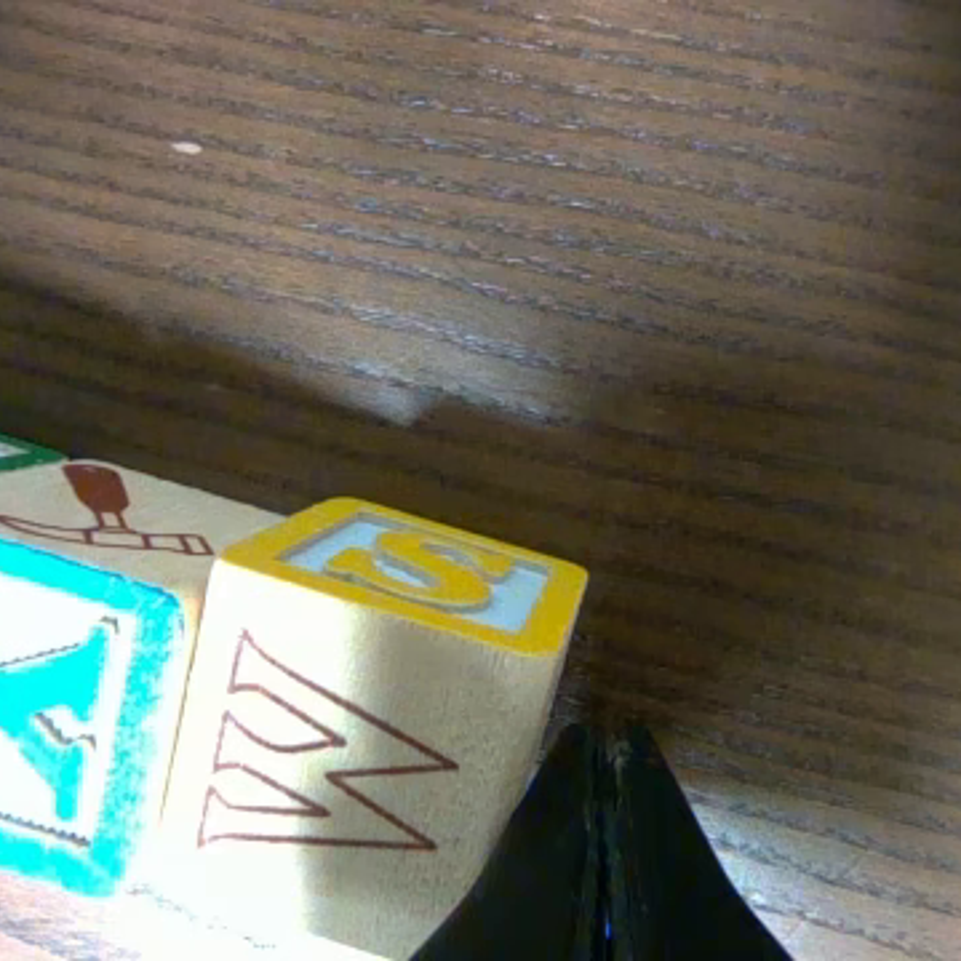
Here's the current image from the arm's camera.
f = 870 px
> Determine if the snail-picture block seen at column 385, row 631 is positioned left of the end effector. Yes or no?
Yes.
